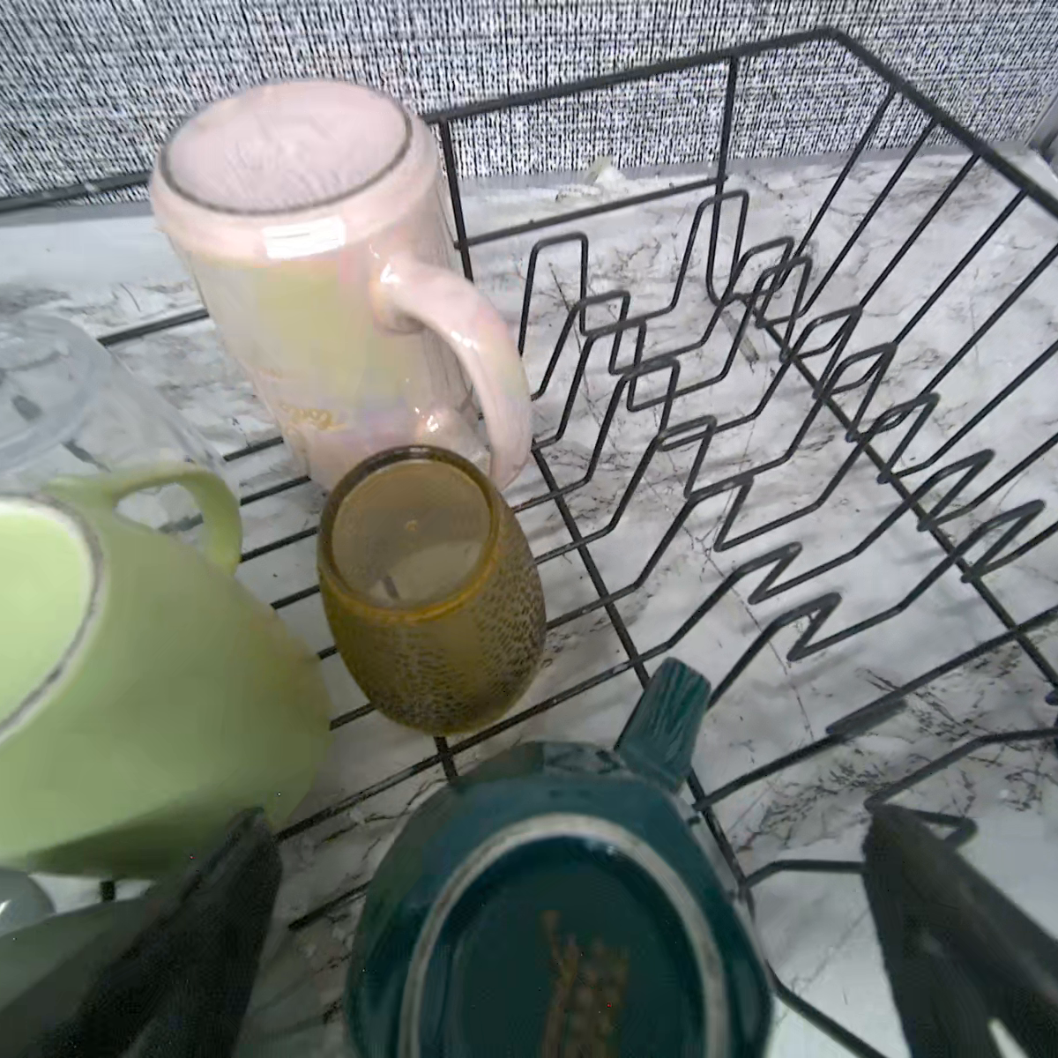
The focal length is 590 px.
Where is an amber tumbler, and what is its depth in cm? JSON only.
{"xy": [429, 578], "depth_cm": 15.4}
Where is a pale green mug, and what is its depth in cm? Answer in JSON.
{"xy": [48, 696], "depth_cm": 11.2}
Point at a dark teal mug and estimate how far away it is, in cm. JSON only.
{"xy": [553, 935], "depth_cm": 9.0}
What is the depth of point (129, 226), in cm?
37.1
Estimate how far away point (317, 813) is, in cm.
21.7
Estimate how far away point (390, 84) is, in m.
0.387
